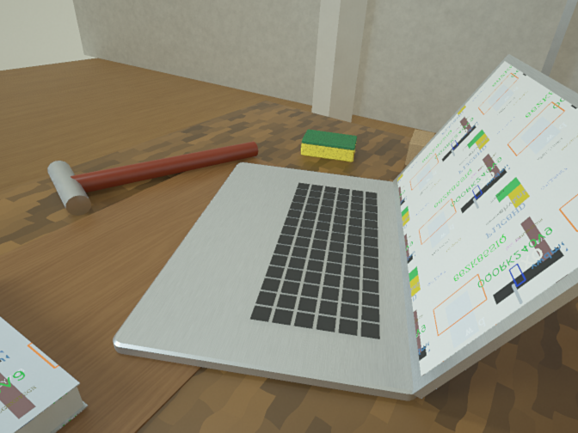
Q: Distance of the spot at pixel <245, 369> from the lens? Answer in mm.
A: 306 millimeters.
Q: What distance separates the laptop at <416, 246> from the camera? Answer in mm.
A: 406 millimeters.
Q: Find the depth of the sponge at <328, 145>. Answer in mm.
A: 662 millimeters.
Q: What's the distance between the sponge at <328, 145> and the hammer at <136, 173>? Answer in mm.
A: 300 millimeters.
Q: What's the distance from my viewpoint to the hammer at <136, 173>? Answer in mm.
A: 553 millimeters.
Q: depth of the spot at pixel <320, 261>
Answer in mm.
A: 413 millimeters.
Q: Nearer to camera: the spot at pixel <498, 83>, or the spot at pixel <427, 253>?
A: The spot at pixel <427, 253>.
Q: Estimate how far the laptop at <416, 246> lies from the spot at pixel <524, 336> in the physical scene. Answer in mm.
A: 127 millimeters.
